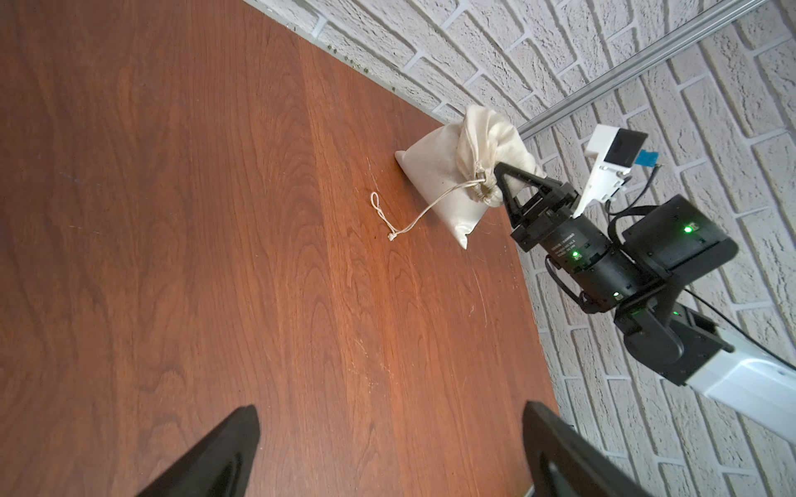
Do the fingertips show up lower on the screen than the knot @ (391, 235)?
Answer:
yes
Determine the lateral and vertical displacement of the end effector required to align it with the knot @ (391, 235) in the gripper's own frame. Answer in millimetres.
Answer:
left: 1, down: 75
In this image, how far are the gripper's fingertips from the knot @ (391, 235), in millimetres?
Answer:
333
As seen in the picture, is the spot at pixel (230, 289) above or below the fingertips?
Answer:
above
